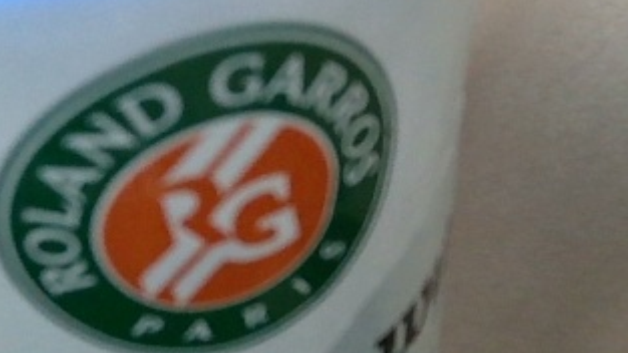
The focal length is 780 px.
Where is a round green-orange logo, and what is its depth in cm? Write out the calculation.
Location: (189, 199)
Opposite edges: (9, 274), (391, 121)
Size in pixels = √((391 - 9)² + (274 - 121)²) = 412 px
True size ≈ 3.5 cm
Depth = focal length × true size / size in pixels = 780 × 3.5 / 412 = 6.6 cm
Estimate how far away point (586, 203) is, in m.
0.227
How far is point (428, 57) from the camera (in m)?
0.072
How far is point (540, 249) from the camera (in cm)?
21.7
